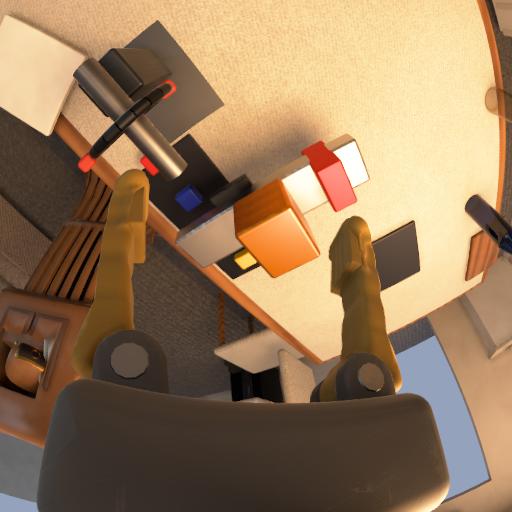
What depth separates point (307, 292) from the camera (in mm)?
752

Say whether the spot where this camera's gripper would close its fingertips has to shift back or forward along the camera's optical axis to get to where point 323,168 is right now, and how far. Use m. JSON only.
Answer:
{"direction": "forward", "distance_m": 0.191}

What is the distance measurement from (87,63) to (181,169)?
6.05 inches

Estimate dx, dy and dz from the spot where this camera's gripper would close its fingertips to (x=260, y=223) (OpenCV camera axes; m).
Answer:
(0.010, -0.016, 0.174)

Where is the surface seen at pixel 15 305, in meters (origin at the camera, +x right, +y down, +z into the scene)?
(-0.587, 0.121, 0.442)

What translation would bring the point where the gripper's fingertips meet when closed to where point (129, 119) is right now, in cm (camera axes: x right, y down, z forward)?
(-9.9, -9.0, 4.5)

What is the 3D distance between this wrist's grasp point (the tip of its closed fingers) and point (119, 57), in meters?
0.232

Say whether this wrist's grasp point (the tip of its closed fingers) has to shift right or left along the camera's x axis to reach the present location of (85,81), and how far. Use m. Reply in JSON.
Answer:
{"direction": "left", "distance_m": 0.157}

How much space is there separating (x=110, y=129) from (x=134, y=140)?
49 mm

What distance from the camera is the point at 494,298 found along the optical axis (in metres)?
1.919

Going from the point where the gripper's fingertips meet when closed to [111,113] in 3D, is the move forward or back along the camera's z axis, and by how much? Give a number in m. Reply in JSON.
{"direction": "forward", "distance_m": 0.068}

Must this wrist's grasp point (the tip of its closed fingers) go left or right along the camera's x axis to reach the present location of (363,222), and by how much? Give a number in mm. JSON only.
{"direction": "right", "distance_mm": 61}

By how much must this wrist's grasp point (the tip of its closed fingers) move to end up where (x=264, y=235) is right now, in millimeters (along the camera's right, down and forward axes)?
(15, -3, 185)

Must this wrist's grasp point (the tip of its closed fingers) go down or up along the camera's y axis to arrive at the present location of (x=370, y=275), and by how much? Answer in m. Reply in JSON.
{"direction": "down", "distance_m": 0.031}

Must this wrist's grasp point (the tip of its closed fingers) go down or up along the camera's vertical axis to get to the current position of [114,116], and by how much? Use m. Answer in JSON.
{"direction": "up", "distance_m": 0.113}

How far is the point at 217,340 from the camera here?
237.7 centimetres

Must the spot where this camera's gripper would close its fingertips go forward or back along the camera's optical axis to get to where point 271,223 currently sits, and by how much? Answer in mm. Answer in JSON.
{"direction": "forward", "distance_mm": 174}

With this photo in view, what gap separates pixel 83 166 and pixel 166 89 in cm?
12.1

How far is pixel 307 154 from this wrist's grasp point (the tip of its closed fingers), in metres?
0.279

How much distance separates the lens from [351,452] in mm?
37
